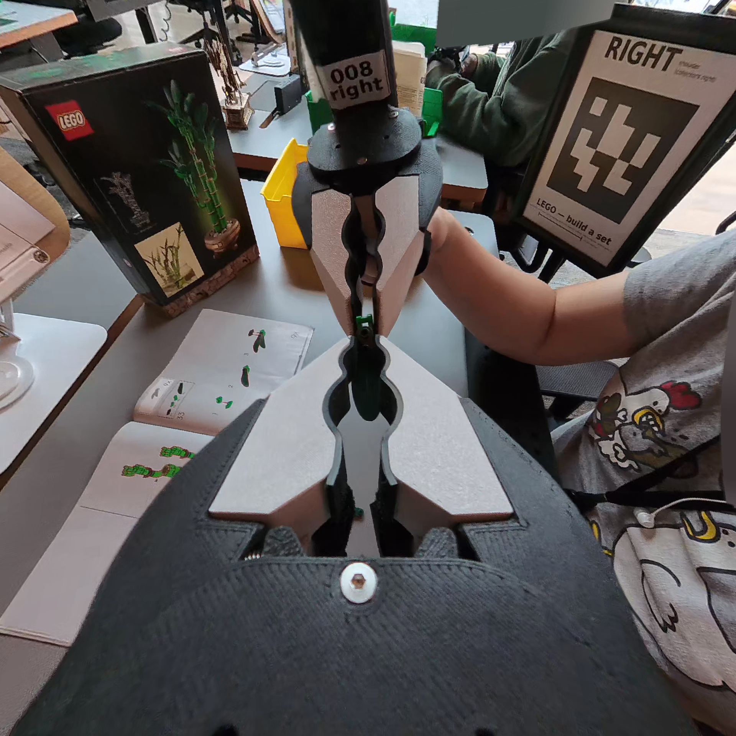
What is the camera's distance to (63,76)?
27.0 cm

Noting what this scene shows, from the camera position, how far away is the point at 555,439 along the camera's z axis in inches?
17.84

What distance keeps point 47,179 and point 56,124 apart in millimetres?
2481

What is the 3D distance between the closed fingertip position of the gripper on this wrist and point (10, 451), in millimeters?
445

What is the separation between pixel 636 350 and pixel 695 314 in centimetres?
6.9

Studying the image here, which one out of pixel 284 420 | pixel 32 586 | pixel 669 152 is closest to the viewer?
pixel 284 420

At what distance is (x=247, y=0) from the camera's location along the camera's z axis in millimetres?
3842

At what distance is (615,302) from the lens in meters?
0.322

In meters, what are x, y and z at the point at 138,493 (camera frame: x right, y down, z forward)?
(-0.241, 0.132, 0.325)

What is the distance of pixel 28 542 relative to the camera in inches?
11.67

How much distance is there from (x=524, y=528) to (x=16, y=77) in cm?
47.3

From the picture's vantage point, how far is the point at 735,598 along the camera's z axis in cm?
21.4

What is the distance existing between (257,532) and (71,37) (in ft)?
9.644

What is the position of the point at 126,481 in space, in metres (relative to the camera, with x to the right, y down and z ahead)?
(-0.257, 0.121, 0.329)

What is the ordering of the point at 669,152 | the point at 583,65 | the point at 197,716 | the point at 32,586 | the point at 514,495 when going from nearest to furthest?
the point at 197,716
the point at 514,495
the point at 32,586
the point at 669,152
the point at 583,65

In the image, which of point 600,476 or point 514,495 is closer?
point 514,495

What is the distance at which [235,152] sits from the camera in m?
0.727

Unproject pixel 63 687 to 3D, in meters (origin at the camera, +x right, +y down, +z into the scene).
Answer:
(-0.043, 0.045, 0.043)

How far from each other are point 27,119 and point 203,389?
28.6 cm

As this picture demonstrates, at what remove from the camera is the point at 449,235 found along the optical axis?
28.0cm

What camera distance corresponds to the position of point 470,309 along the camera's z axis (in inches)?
13.72

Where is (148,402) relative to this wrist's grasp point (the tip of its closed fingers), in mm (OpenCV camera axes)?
(-265, 56, 222)

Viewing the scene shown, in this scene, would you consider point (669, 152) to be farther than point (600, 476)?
Yes

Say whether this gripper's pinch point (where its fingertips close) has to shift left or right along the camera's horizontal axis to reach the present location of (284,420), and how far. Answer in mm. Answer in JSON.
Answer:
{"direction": "left", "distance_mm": 23}

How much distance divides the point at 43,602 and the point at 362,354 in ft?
1.241

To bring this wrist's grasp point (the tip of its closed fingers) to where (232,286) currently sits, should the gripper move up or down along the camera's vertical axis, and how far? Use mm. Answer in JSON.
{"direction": "up", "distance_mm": 120}
